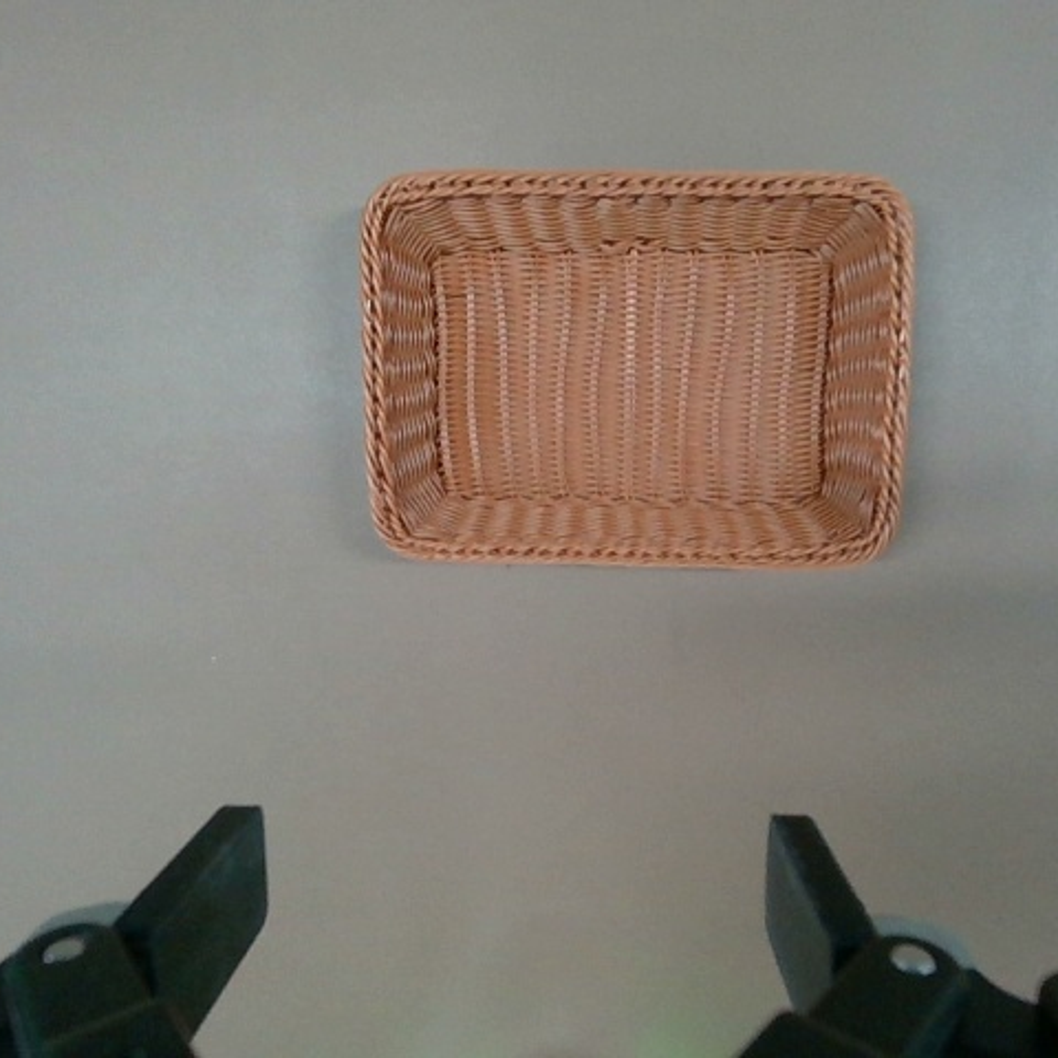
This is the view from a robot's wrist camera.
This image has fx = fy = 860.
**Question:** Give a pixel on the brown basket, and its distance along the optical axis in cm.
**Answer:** [635, 188], 53 cm

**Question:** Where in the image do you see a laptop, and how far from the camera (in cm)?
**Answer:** I can't see the laptop here.

